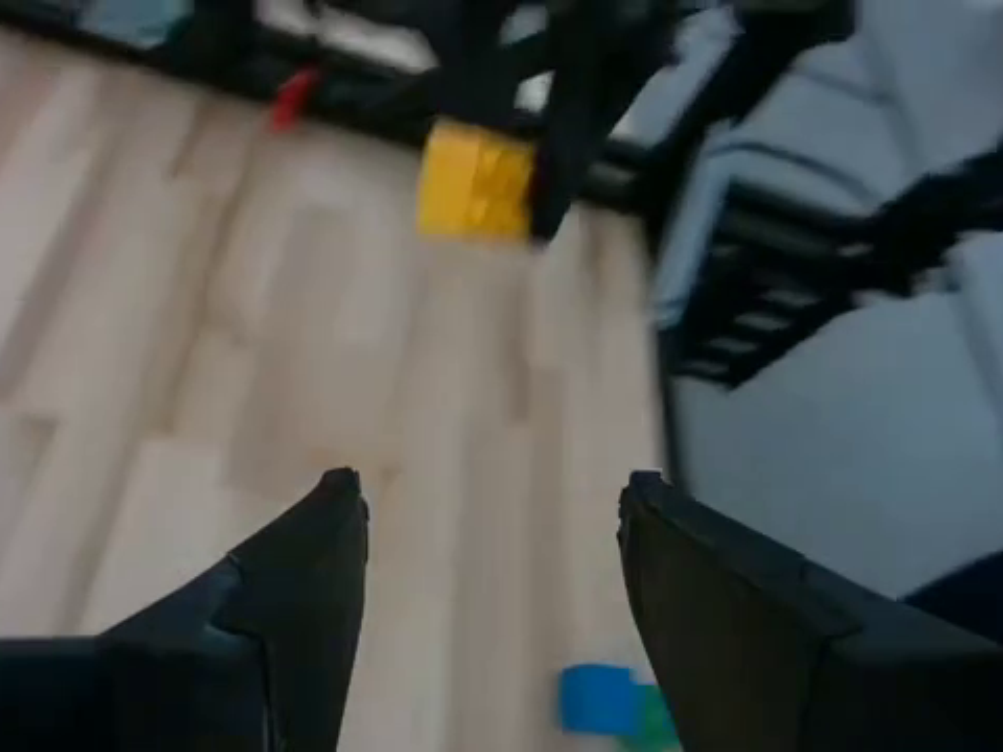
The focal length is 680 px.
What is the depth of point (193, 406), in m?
0.379
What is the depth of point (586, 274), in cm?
52.2
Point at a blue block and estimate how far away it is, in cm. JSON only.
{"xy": [598, 688], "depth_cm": 33.9}
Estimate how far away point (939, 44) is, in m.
2.305
